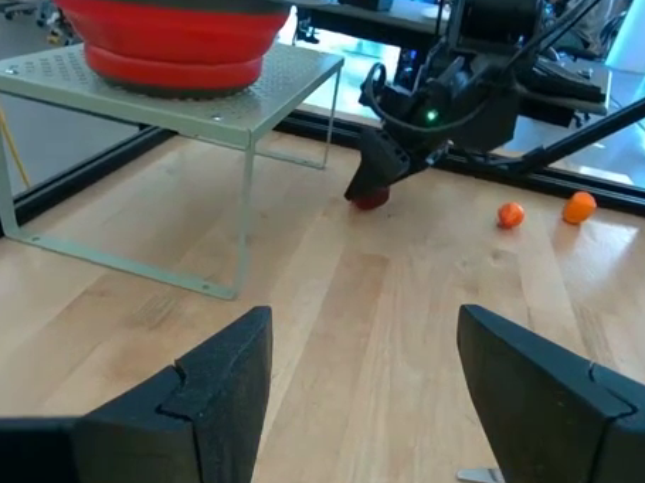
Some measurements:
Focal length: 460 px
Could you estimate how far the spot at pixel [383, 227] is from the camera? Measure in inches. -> 20.7 inches
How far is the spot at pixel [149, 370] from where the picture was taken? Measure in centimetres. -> 31.6 centimetres
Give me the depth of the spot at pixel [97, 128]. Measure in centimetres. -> 266.0 centimetres
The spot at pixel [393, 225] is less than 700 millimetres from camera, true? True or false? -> true
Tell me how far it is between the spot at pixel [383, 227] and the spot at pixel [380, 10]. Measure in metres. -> 0.783 metres
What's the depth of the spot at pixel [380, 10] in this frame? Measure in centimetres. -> 109.3 centimetres
